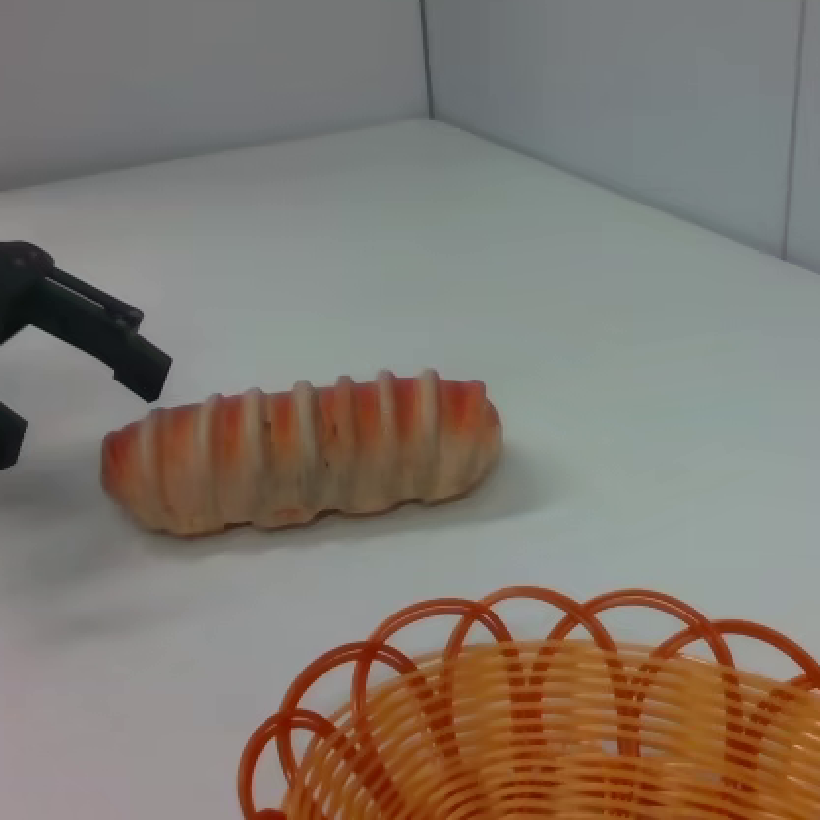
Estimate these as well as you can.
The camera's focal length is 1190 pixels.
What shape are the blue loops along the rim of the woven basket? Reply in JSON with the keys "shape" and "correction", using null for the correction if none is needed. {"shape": "rounded arches", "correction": "The loops along the rim are reddish-orange, not blue."}
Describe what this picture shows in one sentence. A long, ridged, reddish-orange and tan object that looks like a bread roll lies on a pale surface between black gripper fingers at the left edge and an orange woven basket at the bottom right, with pale walls behind.
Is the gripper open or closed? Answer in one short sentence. The gripper is open.
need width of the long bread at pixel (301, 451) Best guess: 5.0 cm.
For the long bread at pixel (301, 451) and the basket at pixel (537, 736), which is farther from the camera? The long bread.
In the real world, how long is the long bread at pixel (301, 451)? 14.4 cm, roughly.
